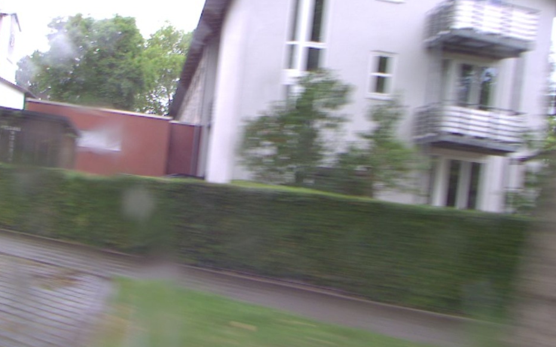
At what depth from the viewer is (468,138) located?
62.5 ft

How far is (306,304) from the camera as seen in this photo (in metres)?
8.07

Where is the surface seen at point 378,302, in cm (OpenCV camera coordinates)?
(149, 188, 905)

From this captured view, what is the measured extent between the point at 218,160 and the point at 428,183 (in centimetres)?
694

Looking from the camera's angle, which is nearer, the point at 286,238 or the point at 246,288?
the point at 246,288

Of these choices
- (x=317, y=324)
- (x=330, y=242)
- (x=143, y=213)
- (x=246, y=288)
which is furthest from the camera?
(x=143, y=213)

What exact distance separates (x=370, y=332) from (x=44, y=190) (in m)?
8.31

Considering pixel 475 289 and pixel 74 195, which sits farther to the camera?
pixel 74 195

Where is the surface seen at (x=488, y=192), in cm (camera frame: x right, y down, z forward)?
(642, 59, 1914)

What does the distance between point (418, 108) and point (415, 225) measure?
409 inches

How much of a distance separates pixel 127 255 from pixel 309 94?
19.0 ft

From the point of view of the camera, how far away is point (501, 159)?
63.1 feet

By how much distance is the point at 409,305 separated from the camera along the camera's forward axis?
8.85 metres

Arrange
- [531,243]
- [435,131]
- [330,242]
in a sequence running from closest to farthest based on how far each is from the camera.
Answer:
1. [531,243]
2. [330,242]
3. [435,131]

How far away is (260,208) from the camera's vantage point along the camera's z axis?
9.90 metres

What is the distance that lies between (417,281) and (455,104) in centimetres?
929

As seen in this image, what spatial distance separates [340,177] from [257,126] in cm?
262

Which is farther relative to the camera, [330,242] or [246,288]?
[330,242]

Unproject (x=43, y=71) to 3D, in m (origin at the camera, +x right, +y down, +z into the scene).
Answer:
(-19.55, -8.26, 47.85)

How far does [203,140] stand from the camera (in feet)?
91.0

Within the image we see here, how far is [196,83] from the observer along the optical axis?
32967mm

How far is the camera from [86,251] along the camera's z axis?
37.4 ft

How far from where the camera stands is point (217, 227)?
10.2 metres
